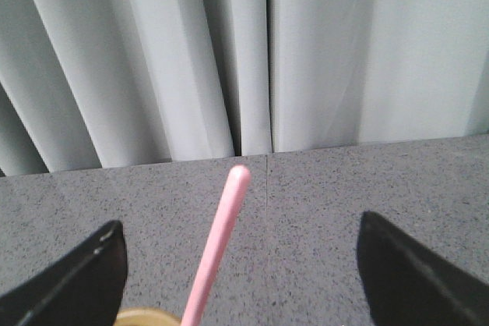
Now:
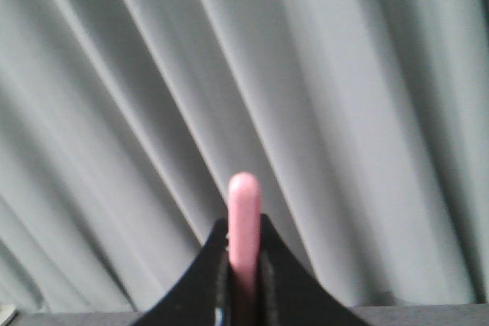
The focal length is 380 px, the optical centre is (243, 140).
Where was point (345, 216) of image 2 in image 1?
[119, 73]
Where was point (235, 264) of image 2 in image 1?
moved
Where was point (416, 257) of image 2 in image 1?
[184, 115]
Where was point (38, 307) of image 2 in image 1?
out of view
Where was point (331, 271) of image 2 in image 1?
[104, 130]
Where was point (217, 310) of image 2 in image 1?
on the gripper
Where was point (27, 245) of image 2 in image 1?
out of view
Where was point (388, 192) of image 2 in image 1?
[157, 44]
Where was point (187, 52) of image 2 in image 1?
out of view
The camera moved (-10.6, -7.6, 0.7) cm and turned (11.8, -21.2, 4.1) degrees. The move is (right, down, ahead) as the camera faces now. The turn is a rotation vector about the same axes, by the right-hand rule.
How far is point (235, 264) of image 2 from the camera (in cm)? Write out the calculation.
Same point in image 1: it moved, so can't triangulate
Depth ≈ 9.1 cm
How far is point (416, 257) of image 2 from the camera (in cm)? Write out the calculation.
Same point in image 1: (184, 115)
Lens distortion: small
With the camera's turn undone = (184, 115) rotated by (-11.8, 21.2, -4.1) degrees = (328, 194)
Parallax in x = 328 - 416 = -88 px
Pixels from centre = 328 - 243 = 85 px
Depth = (focal length · move right - pixels from centre · move ahead) / parallax = (380 · (-10.6) - 85 · 0.7) / (-88) = (-4028 - 59.5) / (-88) = -4087.5 / (-88) = 46.4 cm
